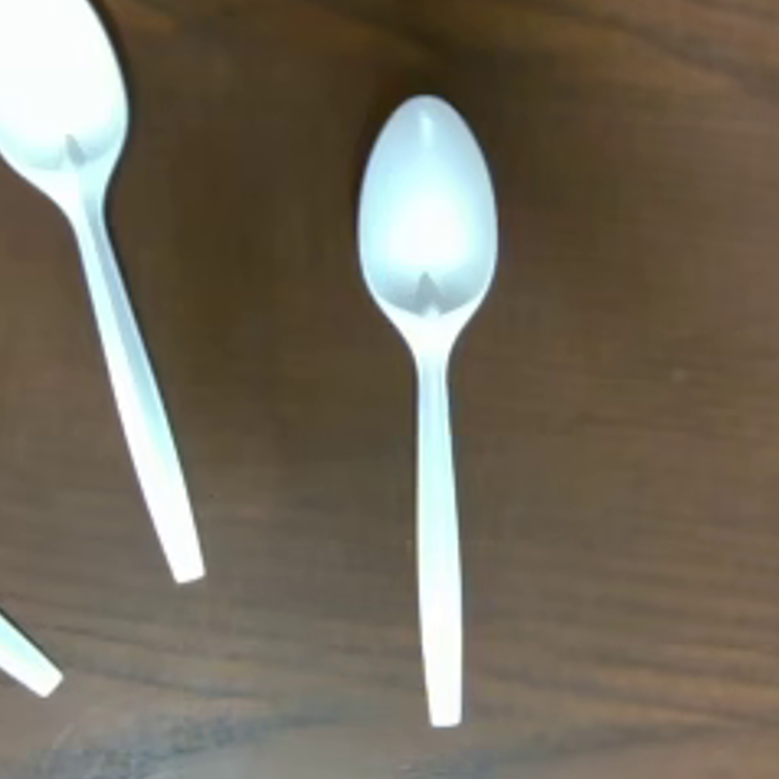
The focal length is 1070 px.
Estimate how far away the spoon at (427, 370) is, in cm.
28.9
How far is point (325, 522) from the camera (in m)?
0.294
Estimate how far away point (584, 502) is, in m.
0.302
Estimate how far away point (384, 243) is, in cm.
28.8
